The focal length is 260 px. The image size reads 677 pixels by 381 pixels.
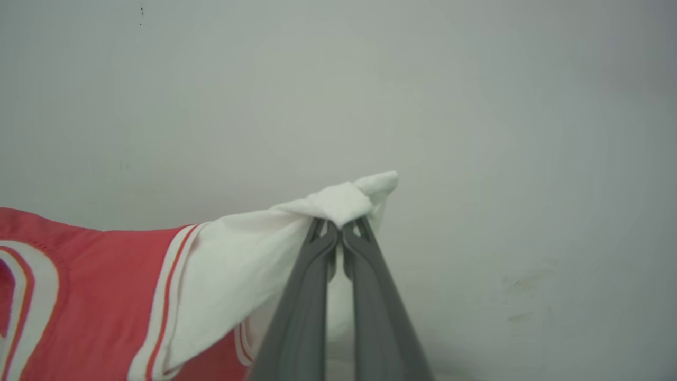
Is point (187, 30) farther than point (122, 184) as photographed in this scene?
No

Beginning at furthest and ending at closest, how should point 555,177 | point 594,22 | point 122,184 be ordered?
point 122,184 > point 555,177 > point 594,22

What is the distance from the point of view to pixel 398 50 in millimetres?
346

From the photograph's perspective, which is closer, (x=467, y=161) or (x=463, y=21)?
(x=463, y=21)

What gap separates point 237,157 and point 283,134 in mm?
90

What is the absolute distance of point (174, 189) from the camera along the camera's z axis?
45.7 centimetres

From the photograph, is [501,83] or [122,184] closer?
[501,83]

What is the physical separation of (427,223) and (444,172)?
0.093m

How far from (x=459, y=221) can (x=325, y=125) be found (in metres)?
0.275

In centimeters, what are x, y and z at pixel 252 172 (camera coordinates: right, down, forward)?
(-14.2, -2.4, 43.3)

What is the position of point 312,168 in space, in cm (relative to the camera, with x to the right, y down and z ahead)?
(-4.0, -3.1, 42.0)

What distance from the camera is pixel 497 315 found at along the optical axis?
0.506 meters

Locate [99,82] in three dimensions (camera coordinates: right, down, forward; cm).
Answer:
(-37.8, -16.6, 39.4)

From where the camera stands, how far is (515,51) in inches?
13.04

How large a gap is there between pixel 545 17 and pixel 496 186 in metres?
0.232

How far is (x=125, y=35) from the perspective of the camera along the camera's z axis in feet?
1.196

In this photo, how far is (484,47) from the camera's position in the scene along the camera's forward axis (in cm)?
33.4

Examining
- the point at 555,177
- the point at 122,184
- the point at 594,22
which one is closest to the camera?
the point at 594,22

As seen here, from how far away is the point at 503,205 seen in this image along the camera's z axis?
1.360 feet

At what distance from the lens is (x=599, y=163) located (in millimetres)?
376

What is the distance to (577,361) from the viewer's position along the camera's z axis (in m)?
0.546

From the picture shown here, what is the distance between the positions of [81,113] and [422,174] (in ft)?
1.897

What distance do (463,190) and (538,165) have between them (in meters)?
0.115
